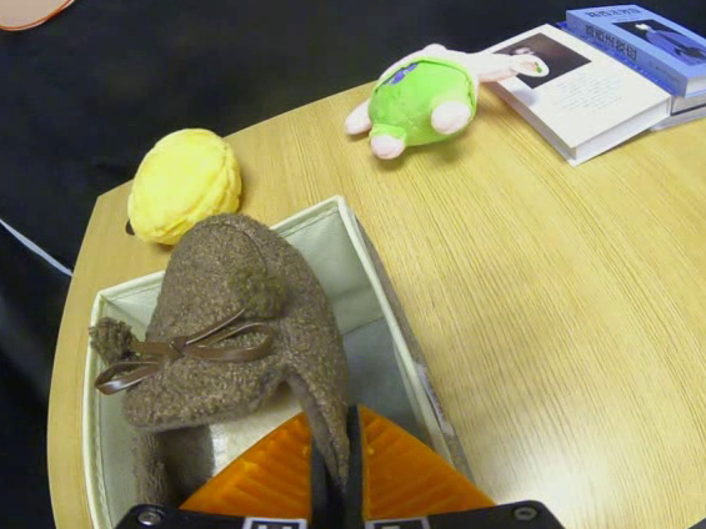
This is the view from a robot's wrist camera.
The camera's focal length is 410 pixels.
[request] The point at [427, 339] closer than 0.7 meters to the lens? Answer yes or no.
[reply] yes
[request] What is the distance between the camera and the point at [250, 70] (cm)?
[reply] 62.5
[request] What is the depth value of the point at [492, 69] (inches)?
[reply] 15.5
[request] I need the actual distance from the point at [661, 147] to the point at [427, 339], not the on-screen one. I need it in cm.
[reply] 39.9
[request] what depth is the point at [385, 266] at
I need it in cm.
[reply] 39.9
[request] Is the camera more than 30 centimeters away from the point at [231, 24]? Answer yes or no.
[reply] yes
